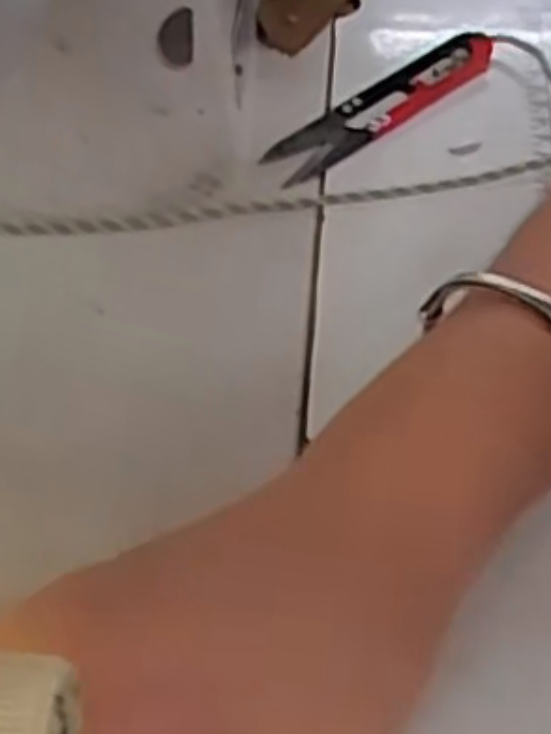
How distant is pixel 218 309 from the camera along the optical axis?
0.369 meters

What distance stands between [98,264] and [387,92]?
0.126m

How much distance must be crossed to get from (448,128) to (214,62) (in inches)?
3.58

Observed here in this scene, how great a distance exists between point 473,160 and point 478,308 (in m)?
0.129

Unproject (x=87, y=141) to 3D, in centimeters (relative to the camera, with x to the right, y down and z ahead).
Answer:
(-5.8, -7.1, 36.7)

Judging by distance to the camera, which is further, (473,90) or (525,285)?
(473,90)

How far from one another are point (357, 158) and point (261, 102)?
5.1 cm

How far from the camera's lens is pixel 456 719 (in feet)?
0.892

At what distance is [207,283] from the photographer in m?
0.378

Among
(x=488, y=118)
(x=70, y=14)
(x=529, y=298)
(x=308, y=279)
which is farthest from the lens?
(x=488, y=118)

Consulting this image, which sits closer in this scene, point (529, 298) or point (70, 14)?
point (529, 298)

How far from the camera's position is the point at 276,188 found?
0.396 meters

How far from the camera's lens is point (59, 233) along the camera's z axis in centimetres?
39.0

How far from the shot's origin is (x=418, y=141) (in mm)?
405

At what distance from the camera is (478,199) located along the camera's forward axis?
394mm

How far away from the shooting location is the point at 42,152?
0.370 meters

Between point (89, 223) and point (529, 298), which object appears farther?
point (89, 223)

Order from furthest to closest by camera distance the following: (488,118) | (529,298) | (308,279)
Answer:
(488,118)
(308,279)
(529,298)

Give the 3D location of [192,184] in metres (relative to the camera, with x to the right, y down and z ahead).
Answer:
(-0.027, -0.061, 0.386)

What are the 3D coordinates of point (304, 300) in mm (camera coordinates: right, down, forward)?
(9, -21, 367)

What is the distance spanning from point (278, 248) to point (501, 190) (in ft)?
0.265

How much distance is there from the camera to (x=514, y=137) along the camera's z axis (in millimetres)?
409

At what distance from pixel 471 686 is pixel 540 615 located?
27mm
